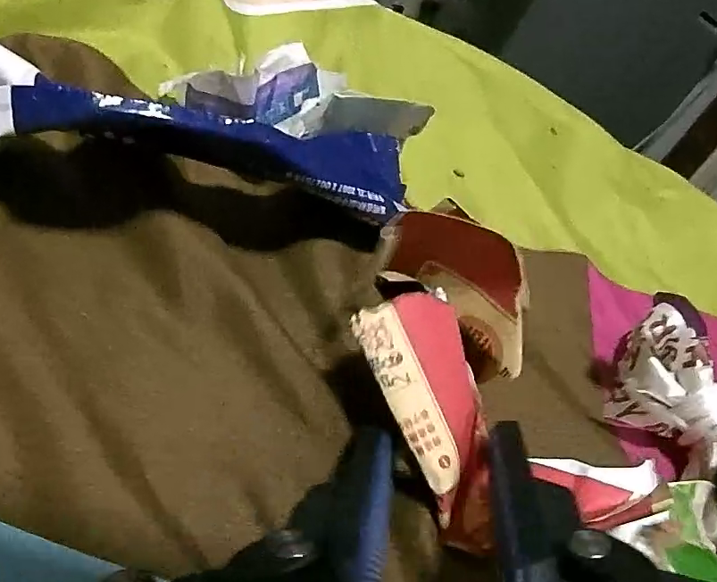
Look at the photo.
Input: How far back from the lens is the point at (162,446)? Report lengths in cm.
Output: 10.2 cm from the camera.
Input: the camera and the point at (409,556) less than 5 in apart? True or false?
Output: True
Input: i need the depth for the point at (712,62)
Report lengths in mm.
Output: The camera is 990 mm from the point at (712,62).
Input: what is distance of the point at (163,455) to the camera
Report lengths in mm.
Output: Looks like 101 mm.
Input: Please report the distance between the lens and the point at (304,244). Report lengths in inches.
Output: It's roughly 6.3 in from the lens.
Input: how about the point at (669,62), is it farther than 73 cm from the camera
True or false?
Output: True
